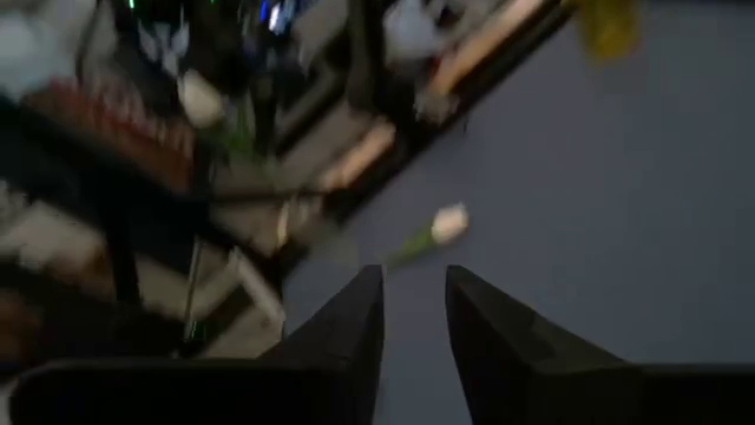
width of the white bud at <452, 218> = 48 mm
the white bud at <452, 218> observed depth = 490 mm
